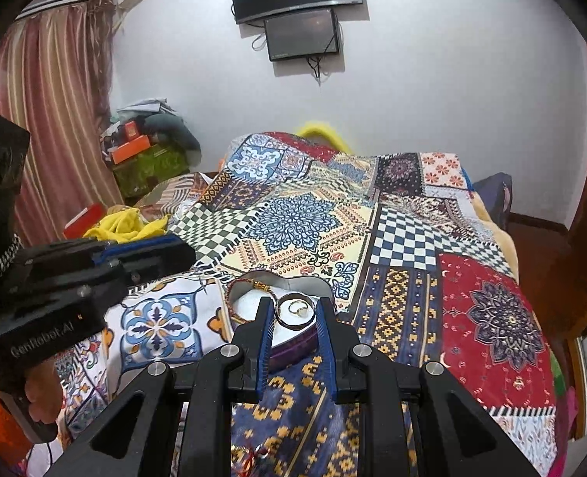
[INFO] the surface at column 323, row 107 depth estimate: 122 centimetres.
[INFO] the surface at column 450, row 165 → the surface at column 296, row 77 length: 102 centimetres.
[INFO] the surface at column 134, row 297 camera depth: 24 centimetres.
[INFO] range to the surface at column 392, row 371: 6 centimetres.
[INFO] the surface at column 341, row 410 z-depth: 14 centimetres.
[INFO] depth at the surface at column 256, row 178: 58 centimetres.
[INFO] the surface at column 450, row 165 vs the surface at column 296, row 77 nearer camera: The surface at column 450, row 165.
